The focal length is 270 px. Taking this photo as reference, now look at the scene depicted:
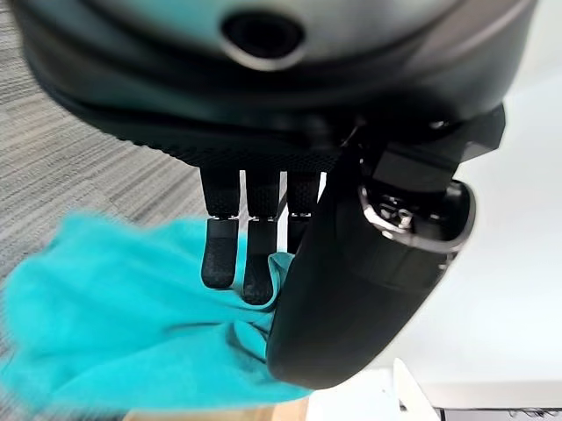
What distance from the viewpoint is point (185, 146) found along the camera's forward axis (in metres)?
0.076

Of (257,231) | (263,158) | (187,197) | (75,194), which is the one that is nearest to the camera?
(263,158)

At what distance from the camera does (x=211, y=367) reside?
14.3cm

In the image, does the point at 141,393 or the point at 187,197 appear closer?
the point at 141,393

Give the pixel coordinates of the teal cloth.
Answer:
(114, 324)

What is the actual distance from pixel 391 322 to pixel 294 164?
0.073 meters

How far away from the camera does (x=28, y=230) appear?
53.5 cm

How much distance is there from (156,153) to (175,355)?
791 mm

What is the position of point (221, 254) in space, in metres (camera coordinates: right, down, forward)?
(-0.040, 0.019, 0.145)

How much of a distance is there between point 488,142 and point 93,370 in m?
0.243

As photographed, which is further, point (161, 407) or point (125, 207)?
point (125, 207)

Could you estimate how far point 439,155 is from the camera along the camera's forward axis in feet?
0.214

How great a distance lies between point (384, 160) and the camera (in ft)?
0.217

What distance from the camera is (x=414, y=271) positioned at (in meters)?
0.062

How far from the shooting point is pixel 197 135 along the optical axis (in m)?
0.067

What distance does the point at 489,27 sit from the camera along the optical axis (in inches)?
1.73

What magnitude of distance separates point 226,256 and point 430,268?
0.356 feet

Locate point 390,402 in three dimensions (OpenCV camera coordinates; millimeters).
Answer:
(124, 234, 343)
